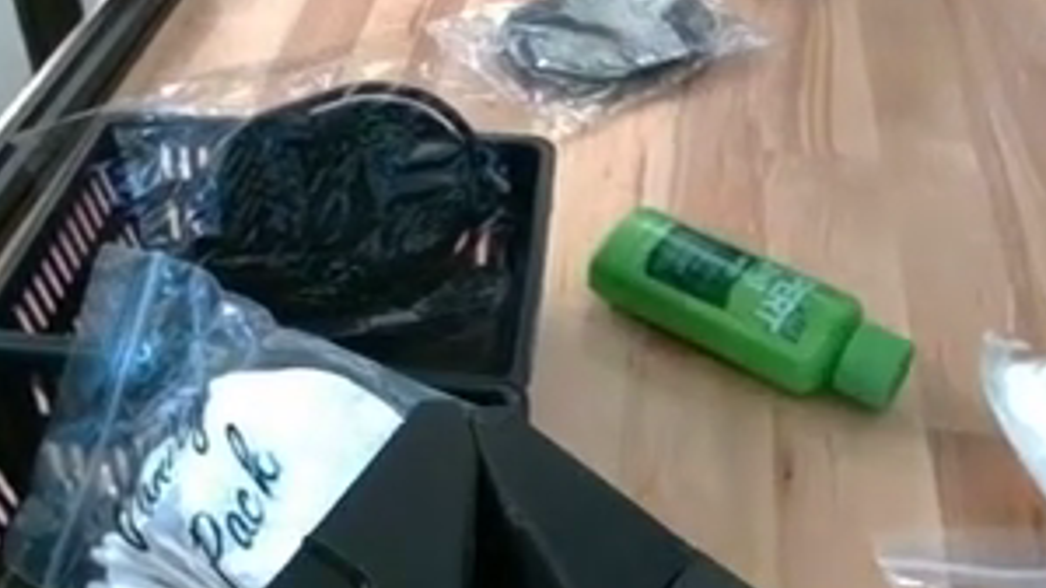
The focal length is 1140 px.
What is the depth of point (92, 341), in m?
0.302
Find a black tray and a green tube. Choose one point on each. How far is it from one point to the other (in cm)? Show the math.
Black tray: pixel (36, 302), depth: about 35.4 cm
Green tube: pixel (743, 306), depth: about 35.5 cm
Offset across the image: about 22.1 cm
Depth offset = 35.5 - 35.4 = 0.1 cm
Total distance = sqrt(offset across the image^2 + depth offset^2) = sqrt(22.1^2 + 0.1^2) = 22.1 cm
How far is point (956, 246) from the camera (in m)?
0.404
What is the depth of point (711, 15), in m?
0.527
